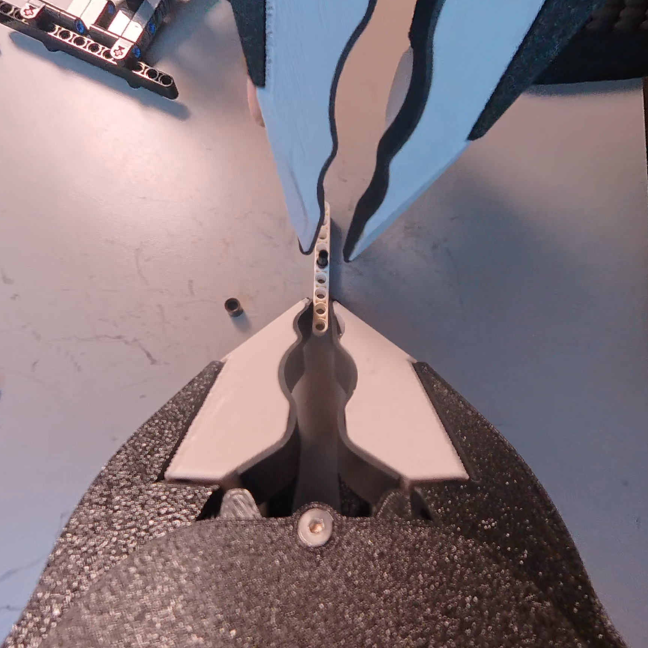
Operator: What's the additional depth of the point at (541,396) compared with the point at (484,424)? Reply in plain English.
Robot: Roughly 8.2 cm.
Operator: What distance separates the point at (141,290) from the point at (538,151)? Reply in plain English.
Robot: approx 25.3 cm
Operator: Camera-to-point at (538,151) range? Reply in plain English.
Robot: Roughly 20.1 cm from the viewpoint.
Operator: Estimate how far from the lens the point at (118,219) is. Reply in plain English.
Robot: 15.4 cm, roughly.
